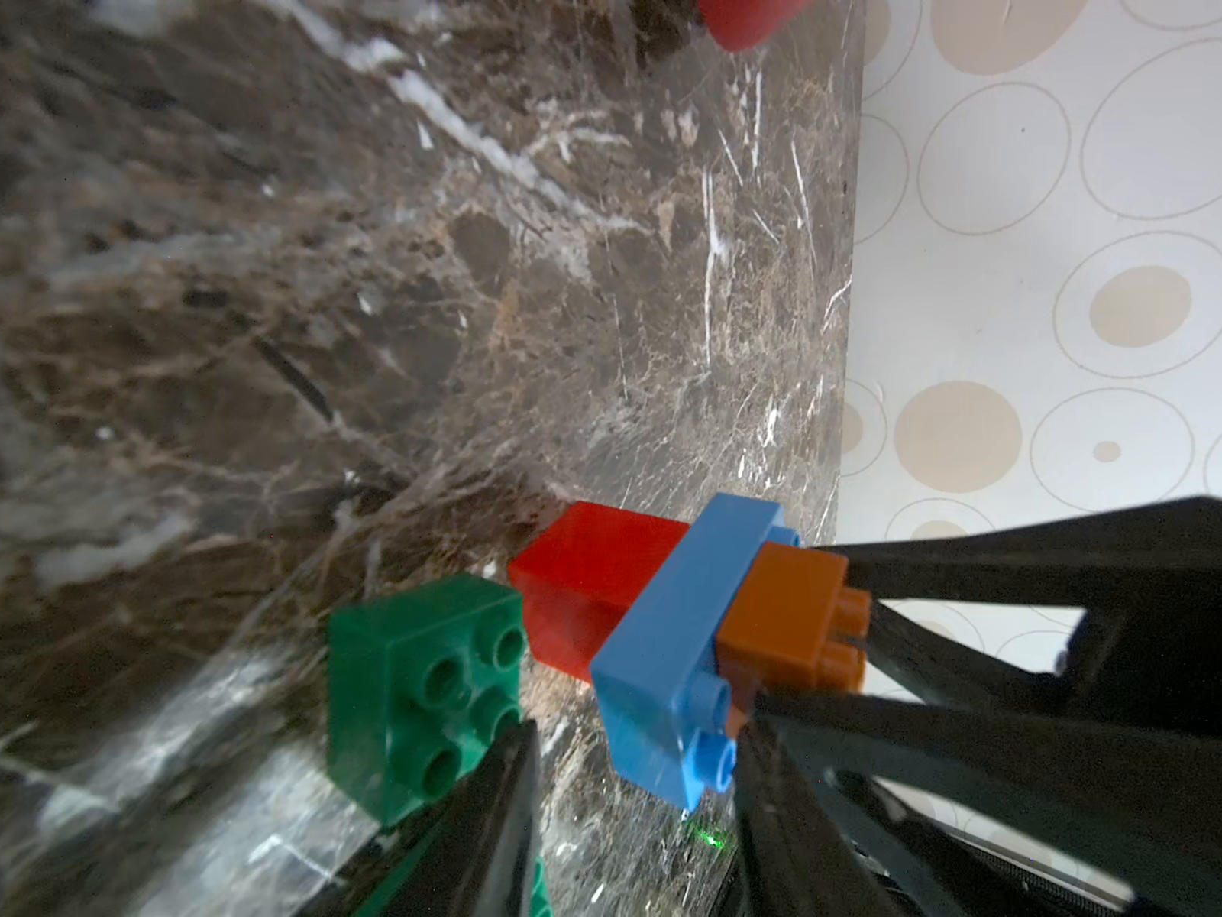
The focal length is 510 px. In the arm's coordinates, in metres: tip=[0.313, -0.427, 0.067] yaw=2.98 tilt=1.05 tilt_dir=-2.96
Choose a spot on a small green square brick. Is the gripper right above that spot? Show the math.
Small green square brick: pixel (415, 682)
Where the gripper would land: (633, 749)
Error right in the image ≈ -0.023 m
Error up in the image ≈ 0.017 m
Image right, in the arm's axes = (cos(yaw), sin(yaw)) = (cos(2.98), sin(2.98)) = (-0.987, 0.161)
Image up, in the arm's axes = (-sin(yaw), cos(yaw)) = (-0.161, -0.987)
Move = error right × image right + error up × image up = -0.023 × (-0.987, 0.161) + 0.017 × (-0.161, -0.987) = (0.020, -0.020) m
Goal = tip + move = (0.313, -0.427) + (0.020, -0.020) = (0.333, -0.447) m
Distance to move = √(0.020² + (-0.020)²) = 0.028 m
Lined up (within 0.02 m)? 0.028 ≥ 0.02, so no
